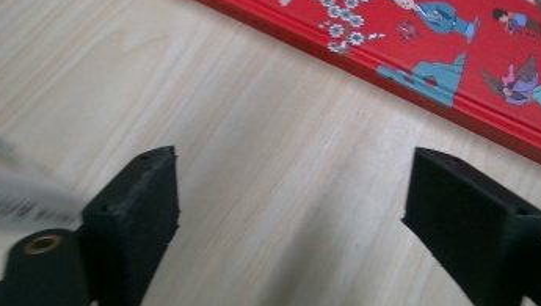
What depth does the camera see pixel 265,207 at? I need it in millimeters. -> 143 mm
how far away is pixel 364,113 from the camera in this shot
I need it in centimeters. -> 15.9 cm
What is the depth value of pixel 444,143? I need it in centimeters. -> 15.8 cm
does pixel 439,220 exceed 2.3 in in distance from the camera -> yes
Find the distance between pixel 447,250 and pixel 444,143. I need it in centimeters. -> 8.6 cm
